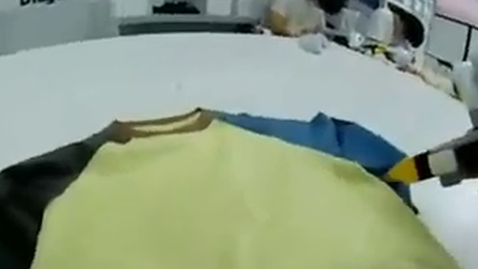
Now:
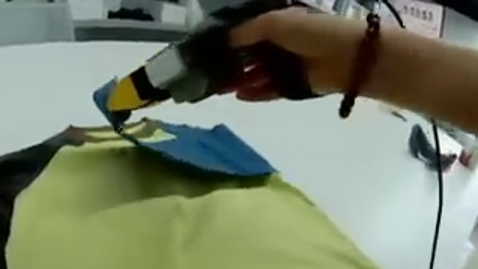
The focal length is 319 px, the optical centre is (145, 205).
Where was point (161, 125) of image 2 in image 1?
[218, 115]
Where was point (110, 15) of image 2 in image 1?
[155, 10]
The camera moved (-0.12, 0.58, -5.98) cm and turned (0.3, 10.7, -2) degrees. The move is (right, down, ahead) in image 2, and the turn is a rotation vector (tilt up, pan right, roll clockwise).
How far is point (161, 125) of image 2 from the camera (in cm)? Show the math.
Same point in image 1: (218, 115)
Lens distortion: small
With the camera's turn undone = (218, 115) rotated by (-0.3, -10.7, 2) degrees = (160, 121)
Parallax in y = 121 − 125 = -4 px, too small to triangulate
Depth ≈ 49.0 cm
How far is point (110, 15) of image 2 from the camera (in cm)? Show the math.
Same point in image 1: (155, 10)
Lens distortion: too large to triangulate
Depth ≈ 204.3 cm
